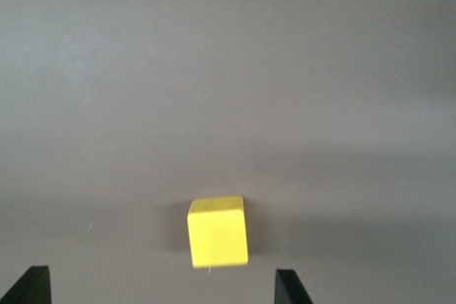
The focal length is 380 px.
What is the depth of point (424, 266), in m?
0.369
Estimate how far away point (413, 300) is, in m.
0.374
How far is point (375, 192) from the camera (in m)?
0.365
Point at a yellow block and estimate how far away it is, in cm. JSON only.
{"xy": [218, 232], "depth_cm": 33.5}
